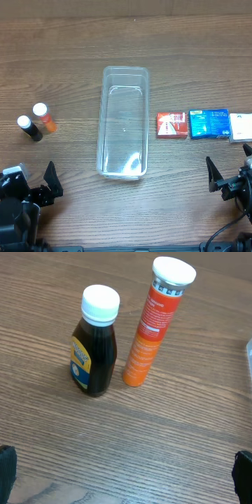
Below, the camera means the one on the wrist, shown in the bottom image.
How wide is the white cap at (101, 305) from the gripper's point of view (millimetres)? About 28 mm.
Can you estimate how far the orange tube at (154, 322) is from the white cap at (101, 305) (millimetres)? Around 52 mm, point to point.
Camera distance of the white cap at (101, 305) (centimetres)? Approximately 17.2 cm.
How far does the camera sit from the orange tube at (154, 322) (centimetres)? 19.9 cm, roughly.
